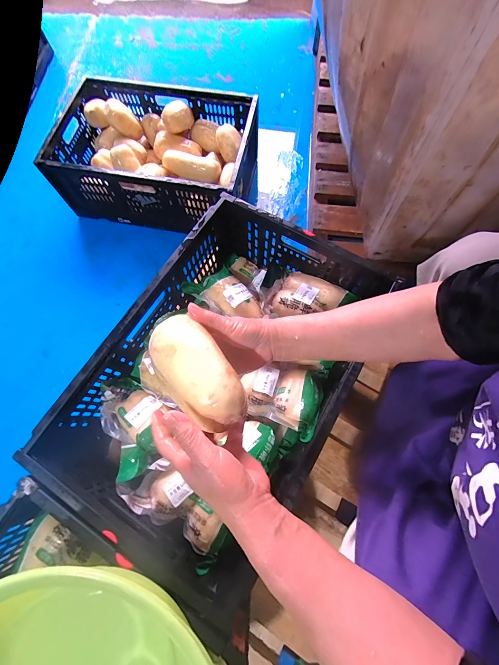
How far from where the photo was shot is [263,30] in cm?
161.9

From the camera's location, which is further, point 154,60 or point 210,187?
point 154,60

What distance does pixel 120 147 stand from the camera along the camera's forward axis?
0.914m

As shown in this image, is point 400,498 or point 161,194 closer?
point 400,498

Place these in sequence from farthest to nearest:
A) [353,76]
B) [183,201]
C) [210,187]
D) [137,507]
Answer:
[183,201]
[210,187]
[353,76]
[137,507]

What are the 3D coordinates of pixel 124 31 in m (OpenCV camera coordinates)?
(-0.714, -1.724, 1.594)

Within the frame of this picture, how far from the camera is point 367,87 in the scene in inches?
23.30

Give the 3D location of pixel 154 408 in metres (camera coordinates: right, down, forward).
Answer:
(-0.175, 0.140, 0.514)

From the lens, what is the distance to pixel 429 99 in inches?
18.86

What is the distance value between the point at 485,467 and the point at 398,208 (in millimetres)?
593

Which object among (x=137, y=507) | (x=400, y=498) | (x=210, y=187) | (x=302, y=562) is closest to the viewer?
(x=302, y=562)

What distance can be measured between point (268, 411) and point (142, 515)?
0.885ft

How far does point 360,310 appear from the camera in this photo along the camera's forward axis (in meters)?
0.343

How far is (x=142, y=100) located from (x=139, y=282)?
69.4cm

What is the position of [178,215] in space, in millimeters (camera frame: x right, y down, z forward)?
(-242, -402, 954)

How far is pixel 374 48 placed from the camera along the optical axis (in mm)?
541

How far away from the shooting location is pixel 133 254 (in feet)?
3.320

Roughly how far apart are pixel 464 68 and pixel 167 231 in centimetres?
88.0

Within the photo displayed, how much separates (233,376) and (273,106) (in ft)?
4.897

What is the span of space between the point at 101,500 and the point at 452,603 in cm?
46.0

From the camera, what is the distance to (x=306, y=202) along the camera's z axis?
1.069m

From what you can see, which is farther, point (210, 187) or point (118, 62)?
point (118, 62)

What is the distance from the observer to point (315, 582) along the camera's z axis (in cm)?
23.3
